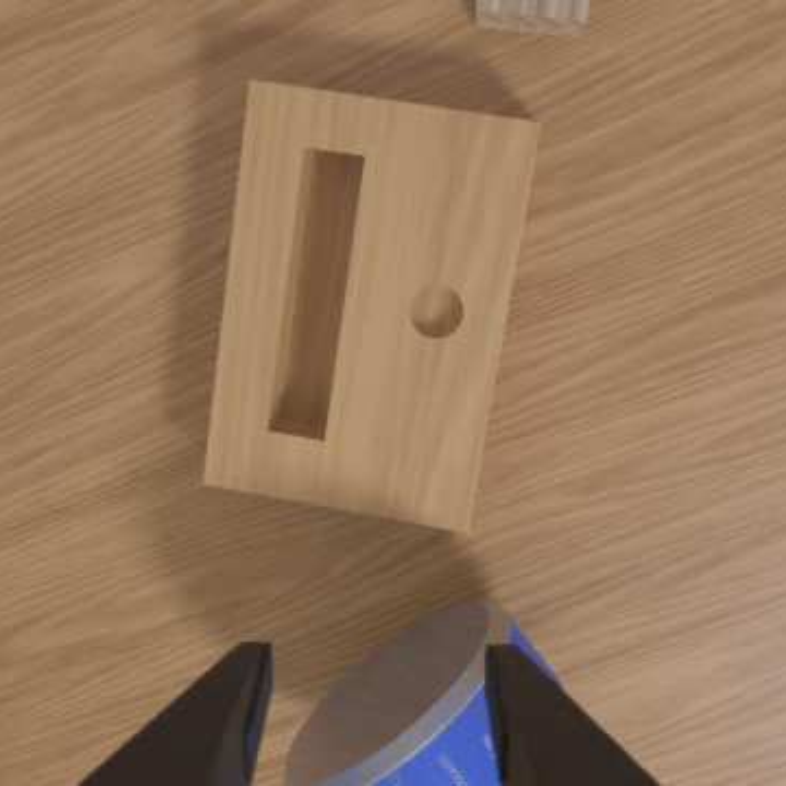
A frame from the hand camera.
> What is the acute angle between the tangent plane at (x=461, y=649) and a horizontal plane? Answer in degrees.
90
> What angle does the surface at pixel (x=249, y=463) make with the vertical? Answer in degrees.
90
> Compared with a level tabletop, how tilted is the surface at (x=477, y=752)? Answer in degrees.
34
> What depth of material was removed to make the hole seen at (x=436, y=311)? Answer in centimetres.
0.5
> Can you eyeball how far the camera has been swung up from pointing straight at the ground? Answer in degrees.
13
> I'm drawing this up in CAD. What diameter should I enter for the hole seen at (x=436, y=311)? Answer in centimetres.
1.6
